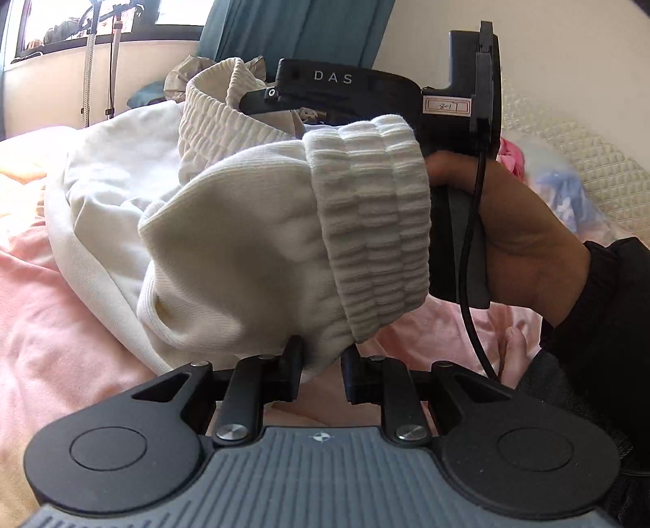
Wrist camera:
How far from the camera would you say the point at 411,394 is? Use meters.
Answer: about 0.076 meters
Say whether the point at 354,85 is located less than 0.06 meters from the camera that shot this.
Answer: nope
